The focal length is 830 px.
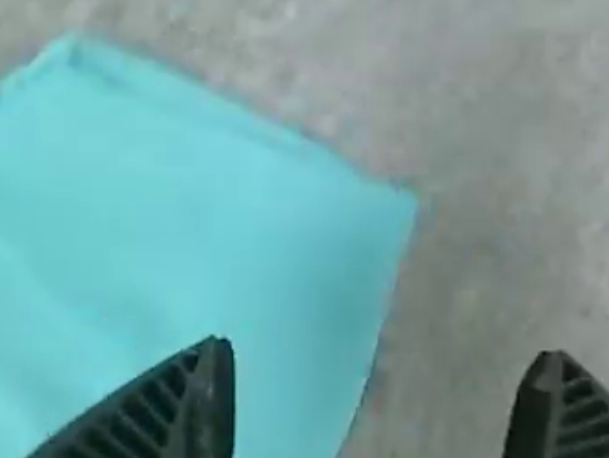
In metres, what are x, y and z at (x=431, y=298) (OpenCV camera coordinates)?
(0.038, 0.021, 0.248)

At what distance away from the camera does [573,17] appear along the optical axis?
10.44 inches

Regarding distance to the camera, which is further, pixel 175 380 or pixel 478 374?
pixel 478 374

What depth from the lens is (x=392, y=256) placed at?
0.243m

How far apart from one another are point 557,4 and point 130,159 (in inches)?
5.64

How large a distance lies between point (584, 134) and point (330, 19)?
91 mm

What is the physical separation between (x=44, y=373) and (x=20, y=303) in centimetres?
1.9

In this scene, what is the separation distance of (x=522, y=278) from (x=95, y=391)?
0.132m

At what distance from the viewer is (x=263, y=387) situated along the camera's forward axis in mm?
229

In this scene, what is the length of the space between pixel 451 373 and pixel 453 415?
0.041 ft

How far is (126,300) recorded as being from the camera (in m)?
0.216

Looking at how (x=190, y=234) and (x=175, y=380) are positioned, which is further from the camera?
(x=190, y=234)

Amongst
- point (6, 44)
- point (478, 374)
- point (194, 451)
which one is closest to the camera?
point (194, 451)

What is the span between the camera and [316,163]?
0.770 ft

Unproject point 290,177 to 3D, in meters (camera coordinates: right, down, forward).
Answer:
(-0.004, -0.014, 0.232)

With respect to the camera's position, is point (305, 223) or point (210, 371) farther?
point (305, 223)

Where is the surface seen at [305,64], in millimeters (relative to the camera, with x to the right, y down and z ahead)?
(0, -46, 234)

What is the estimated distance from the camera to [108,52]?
0.215 metres

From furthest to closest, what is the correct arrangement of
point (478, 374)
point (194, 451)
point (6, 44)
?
point (478, 374) > point (6, 44) > point (194, 451)

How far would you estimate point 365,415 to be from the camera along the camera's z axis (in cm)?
24.0

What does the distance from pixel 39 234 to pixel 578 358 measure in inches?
6.61

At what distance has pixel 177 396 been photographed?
0.119 meters

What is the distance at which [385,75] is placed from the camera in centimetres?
24.3
